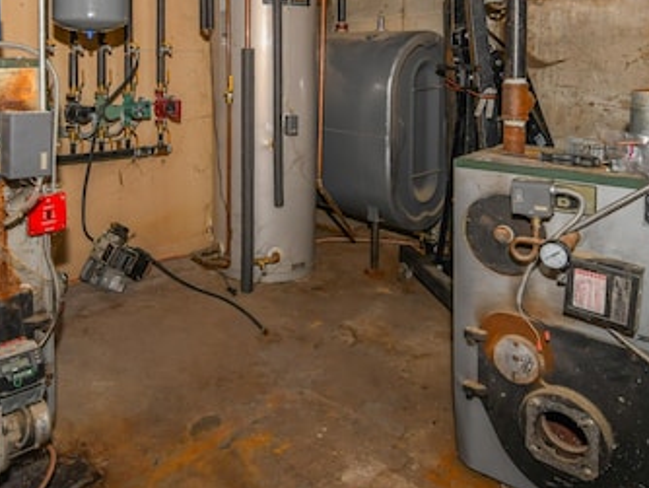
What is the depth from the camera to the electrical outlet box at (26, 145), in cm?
176.5
